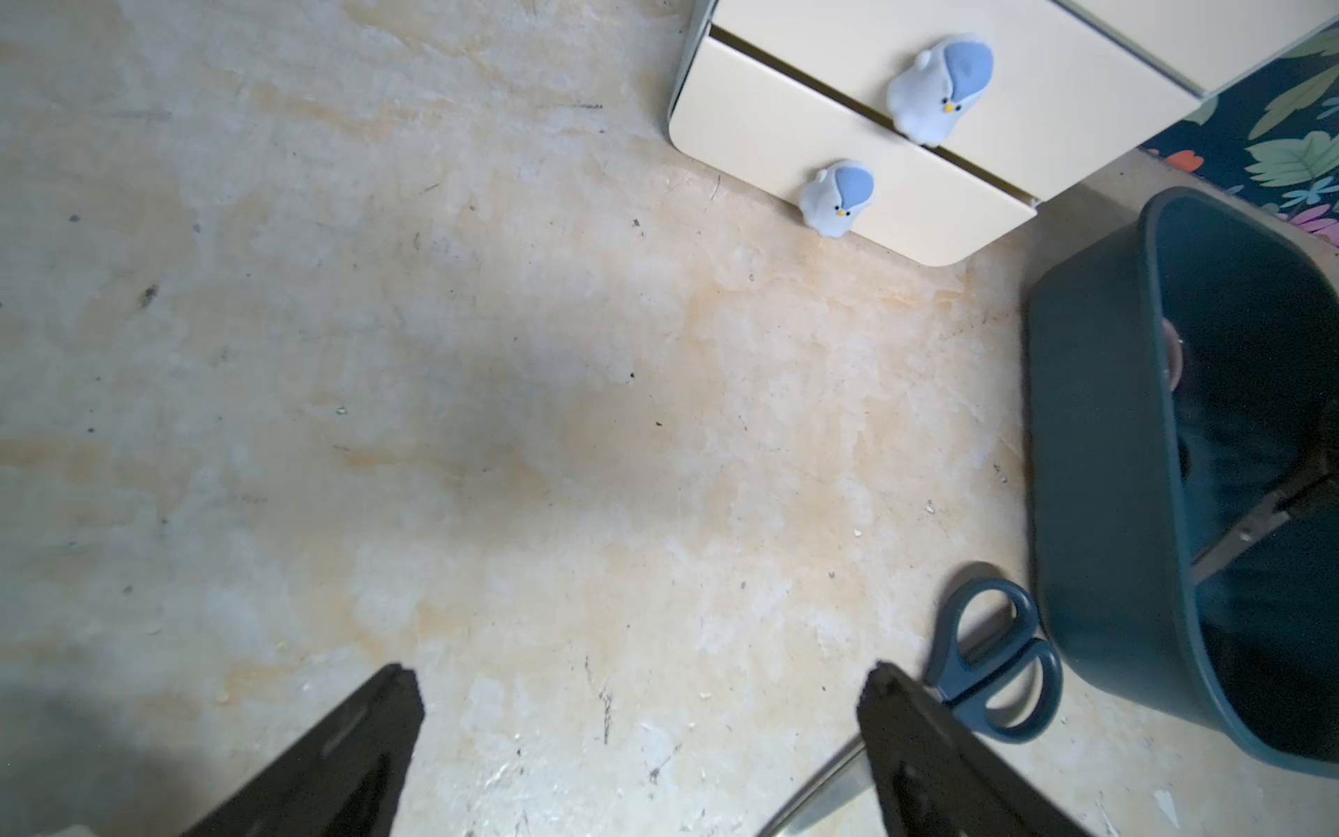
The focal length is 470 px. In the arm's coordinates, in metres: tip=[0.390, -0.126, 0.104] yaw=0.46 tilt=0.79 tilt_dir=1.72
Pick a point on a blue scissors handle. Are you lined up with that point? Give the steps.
Blue scissors handle: at (964, 681)
Spot straight below the gripper: (581, 628)
Gap right in the image ≈ 0.170 m
Gap up in the image ≈ -0.026 m
Image right, in the arm's axes = (cos(yaw), sin(yaw)) = (cos(0.46), sin(0.46)) = (0.896, 0.444)
Image up, in the arm's axes = (-sin(yaw), cos(yaw)) = (-0.444, 0.896)
Move = gap right · image right + gap up · image up = 0.170 · (0.896, 0.444) + (-0.026) · (-0.444, 0.896) = (0.164, 0.052) m
Goal = tip + move = (0.390, -0.126) + (0.164, 0.052) = (0.554, -0.074) m
Distance to move = √(0.164² + 0.052²) = 0.172 m
Lined up (within 0.02 m)? 0.172 ≥ 0.02, so no
